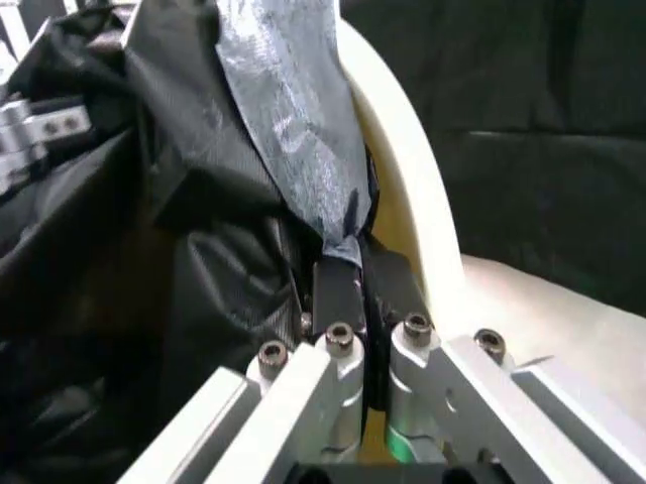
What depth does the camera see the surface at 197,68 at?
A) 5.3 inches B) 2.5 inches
A

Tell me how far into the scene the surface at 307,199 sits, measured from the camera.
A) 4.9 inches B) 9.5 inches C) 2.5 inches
A

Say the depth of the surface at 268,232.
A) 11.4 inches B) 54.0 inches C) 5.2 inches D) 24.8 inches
C

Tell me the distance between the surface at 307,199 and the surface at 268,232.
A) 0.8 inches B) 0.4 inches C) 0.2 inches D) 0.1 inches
A

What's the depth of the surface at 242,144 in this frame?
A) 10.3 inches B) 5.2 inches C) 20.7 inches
B

